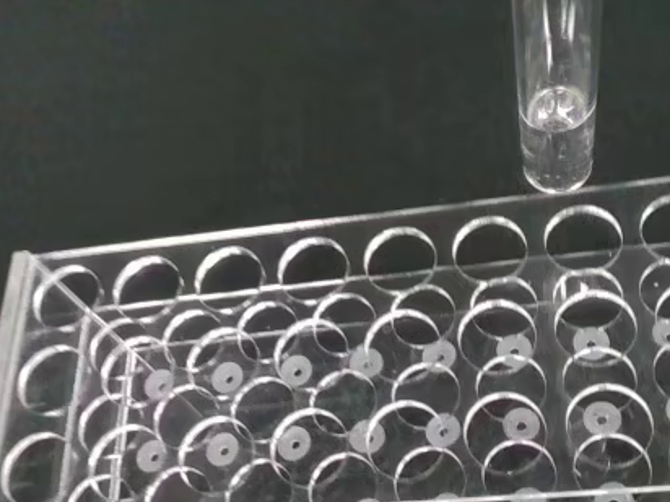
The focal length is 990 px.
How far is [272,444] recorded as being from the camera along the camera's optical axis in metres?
0.31

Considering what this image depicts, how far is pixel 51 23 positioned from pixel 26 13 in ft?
0.05

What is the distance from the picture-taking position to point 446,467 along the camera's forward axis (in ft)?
0.97

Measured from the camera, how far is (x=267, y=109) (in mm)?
389

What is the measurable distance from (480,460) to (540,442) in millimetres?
18

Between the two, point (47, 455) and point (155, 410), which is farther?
point (155, 410)

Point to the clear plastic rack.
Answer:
(428,387)

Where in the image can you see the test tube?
[555, 28]

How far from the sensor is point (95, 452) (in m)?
0.31

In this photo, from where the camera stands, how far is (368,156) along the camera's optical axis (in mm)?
366

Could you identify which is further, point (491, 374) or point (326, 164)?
point (326, 164)

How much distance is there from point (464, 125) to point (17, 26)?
0.21 metres

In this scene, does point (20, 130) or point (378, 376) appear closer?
point (378, 376)

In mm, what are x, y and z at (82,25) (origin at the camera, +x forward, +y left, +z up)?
(438, 110, 99)

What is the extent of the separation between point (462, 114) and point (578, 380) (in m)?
0.12

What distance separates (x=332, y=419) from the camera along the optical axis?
1.021 ft

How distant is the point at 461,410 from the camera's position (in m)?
0.30

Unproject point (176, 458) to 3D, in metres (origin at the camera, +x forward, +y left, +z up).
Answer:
(0.318, 0.050, -0.066)

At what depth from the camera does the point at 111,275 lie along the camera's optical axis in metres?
0.29
